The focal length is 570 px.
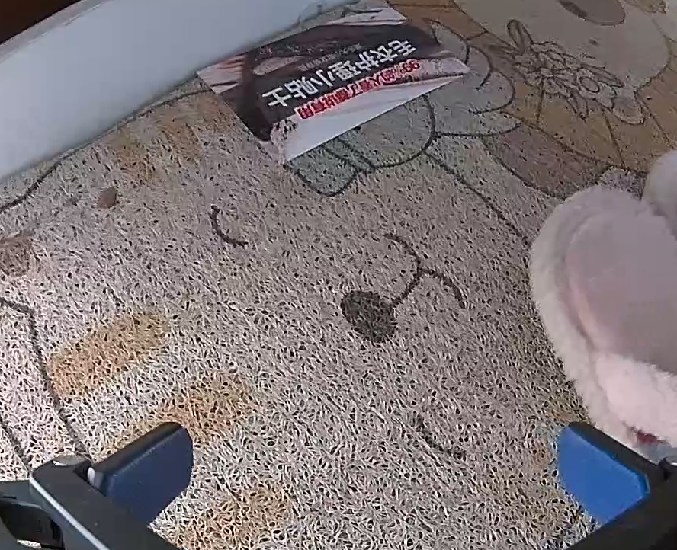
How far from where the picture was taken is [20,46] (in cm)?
22.4

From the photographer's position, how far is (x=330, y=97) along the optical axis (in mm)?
333

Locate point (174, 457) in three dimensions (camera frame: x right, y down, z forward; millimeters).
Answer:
(-39, 42, 125)

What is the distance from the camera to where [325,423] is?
241mm

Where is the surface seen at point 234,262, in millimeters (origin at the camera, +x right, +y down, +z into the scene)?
(-50, -6, 273)

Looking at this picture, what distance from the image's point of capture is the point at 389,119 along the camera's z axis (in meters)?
0.333

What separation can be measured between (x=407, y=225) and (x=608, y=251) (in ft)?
0.342

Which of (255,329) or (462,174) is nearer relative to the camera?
(255,329)

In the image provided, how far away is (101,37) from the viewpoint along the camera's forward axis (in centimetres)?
25.6

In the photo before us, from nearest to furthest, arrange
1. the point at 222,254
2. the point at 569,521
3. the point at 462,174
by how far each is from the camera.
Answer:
the point at 569,521 < the point at 222,254 < the point at 462,174

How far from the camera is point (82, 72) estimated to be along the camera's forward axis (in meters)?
0.263

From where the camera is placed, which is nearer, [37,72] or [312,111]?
[37,72]

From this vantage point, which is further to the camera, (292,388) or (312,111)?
(312,111)

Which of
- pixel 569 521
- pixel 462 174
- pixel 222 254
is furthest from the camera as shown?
pixel 462 174

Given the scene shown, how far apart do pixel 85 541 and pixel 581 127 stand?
376 millimetres

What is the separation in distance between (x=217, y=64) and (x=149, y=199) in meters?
0.107

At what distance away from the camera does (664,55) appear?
42.9 cm

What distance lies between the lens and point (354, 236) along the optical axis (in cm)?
28.9

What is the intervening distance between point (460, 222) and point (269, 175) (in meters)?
0.106

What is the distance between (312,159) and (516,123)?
138mm

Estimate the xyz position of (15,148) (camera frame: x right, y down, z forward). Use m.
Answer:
(-0.171, -0.067, 0.262)

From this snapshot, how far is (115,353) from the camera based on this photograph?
0.243 m

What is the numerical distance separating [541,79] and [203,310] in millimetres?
285
